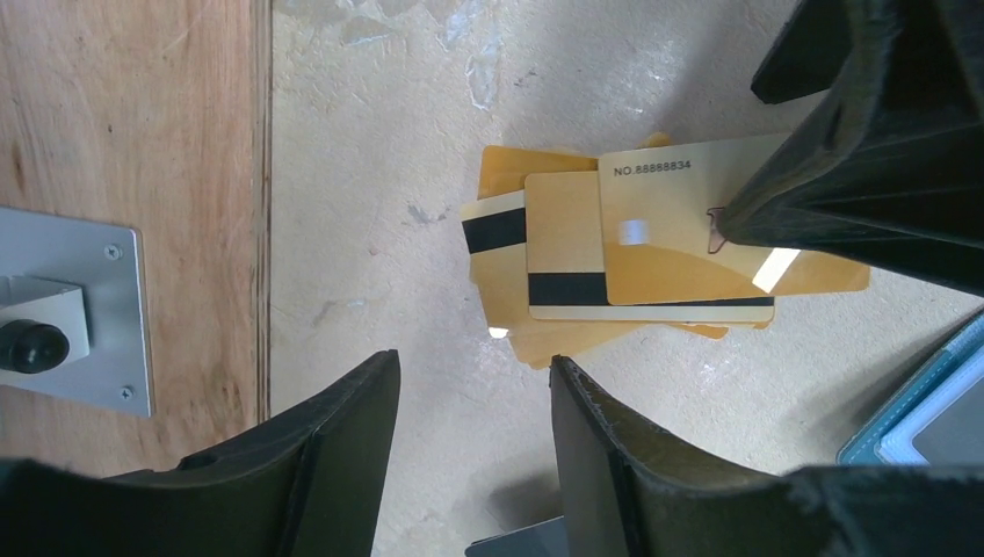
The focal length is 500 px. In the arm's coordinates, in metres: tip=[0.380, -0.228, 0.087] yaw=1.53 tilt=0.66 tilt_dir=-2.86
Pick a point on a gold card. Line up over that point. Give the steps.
Gold card: at (667, 186)
Going straight down, the gripper lands at: (506, 321)
Offset right in the image ≈ 0.055 m
Offset up in the image ≈ 0.052 m
Image right, in the arm's axes = (cos(yaw), sin(yaw)) = (cos(1.53), sin(1.53)) = (0.041, 0.999)
Image up, in the arm's axes = (-sin(yaw), cos(yaw)) = (-0.999, 0.041)
Move = offset right × image right + offset up × image up = 0.055 × (0.041, 0.999) + 0.052 × (-0.999, 0.041) = (-0.050, 0.057) m
Goal = tip + move = (0.380, -0.228) + (-0.050, 0.057) = (0.330, -0.171) m
Length of the move = √((-0.050)² + 0.057²) = 0.076 m
Lined up already (within 0.02 m)? 0.076 ≥ 0.02, so no
